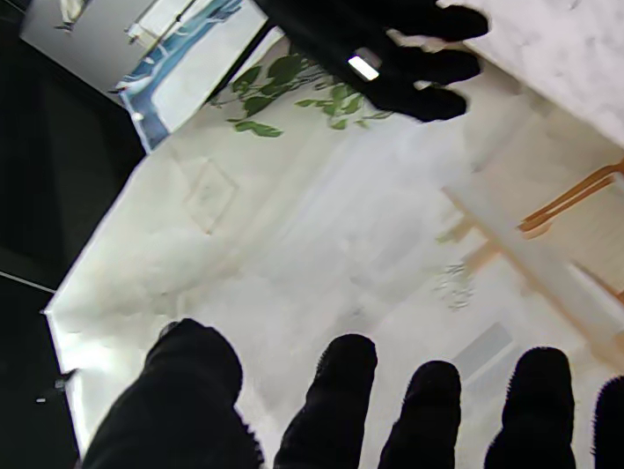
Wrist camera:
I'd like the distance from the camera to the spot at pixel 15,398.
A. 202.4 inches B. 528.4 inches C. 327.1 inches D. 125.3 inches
D. 125.3 inches
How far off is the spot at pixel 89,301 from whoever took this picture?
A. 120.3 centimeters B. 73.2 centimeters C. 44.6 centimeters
A. 120.3 centimeters
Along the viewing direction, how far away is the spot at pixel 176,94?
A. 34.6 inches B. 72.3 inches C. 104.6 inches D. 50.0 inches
C. 104.6 inches
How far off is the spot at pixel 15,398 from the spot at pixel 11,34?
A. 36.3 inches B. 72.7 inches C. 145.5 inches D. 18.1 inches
C. 145.5 inches
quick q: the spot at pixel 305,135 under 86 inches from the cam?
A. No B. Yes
B. Yes
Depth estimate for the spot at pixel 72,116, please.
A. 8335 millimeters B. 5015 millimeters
B. 5015 millimeters
